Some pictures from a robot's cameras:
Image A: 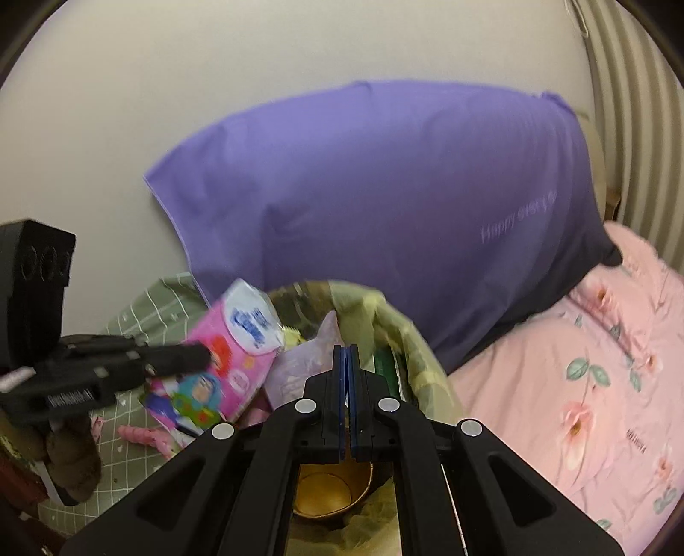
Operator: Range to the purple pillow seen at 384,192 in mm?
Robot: 317
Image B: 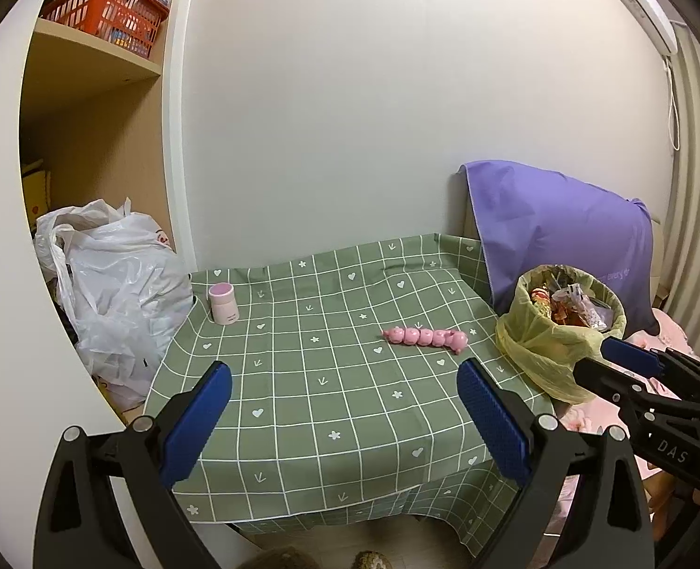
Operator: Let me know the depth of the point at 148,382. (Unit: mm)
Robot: 320
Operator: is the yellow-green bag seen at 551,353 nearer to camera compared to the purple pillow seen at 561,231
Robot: yes
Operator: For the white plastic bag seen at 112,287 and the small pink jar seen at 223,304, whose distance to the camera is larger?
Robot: small pink jar
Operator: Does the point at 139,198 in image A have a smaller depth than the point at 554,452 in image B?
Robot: no
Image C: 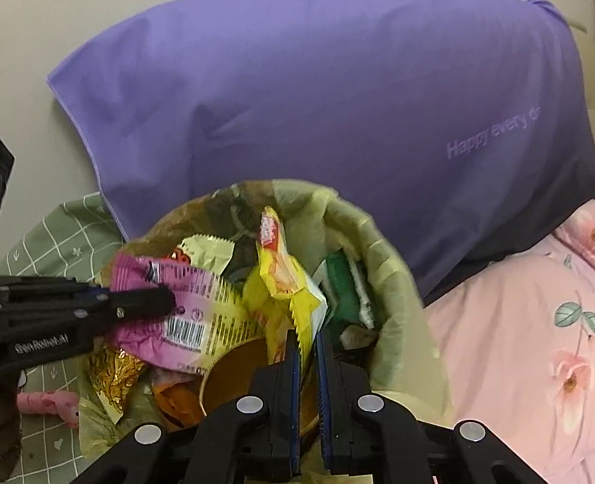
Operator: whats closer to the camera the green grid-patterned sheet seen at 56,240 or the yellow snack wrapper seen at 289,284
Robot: yellow snack wrapper
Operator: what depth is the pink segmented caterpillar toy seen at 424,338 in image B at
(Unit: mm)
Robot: 467
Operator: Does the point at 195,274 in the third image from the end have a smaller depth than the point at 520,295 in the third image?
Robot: yes
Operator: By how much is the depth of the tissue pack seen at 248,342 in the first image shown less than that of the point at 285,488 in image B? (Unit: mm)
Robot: 128
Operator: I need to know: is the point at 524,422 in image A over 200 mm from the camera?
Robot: yes
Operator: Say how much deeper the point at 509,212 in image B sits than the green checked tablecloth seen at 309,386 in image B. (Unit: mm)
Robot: 161
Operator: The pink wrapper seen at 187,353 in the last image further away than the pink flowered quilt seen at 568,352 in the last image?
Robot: no
